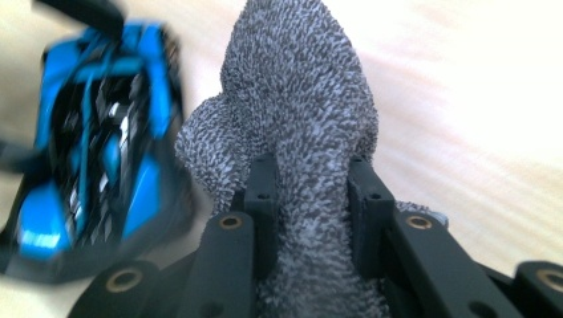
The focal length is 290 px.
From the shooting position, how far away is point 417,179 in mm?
143

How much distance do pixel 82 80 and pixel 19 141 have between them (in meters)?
0.04

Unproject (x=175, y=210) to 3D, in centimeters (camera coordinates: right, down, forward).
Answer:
(-4.0, 2.0, 10.9)

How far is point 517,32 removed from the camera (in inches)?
7.25

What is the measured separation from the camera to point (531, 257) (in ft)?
0.41

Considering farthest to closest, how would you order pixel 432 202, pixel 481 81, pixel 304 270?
pixel 481 81 > pixel 432 202 > pixel 304 270

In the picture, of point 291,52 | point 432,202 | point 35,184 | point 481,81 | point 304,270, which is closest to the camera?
point 304,270

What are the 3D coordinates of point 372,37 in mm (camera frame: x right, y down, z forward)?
(59, -79, 187)

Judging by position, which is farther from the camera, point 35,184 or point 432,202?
point 432,202

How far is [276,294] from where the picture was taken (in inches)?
2.47

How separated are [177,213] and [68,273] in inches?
1.52

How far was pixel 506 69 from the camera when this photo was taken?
0.562 feet

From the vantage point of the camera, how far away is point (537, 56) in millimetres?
175

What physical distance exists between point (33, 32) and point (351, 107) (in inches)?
9.37

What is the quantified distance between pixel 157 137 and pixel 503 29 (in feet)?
0.72

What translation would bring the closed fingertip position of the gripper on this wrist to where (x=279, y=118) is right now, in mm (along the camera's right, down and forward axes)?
(-9, -18, -29)

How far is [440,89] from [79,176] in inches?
7.35

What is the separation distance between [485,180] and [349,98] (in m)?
0.11

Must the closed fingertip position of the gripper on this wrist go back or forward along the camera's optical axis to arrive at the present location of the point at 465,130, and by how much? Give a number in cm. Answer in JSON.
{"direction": "forward", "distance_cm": 4.2}

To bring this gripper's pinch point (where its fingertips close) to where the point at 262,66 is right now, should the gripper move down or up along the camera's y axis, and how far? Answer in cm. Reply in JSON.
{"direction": "up", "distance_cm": 3.5}

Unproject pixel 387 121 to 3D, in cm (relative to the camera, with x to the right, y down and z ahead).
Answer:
(5.8, -2.1, 15.9)

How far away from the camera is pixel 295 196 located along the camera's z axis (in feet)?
0.23

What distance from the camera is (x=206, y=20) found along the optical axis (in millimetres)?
199

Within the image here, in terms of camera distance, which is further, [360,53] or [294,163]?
[360,53]

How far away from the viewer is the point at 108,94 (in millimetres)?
128

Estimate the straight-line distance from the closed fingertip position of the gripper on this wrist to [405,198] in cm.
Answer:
5.9
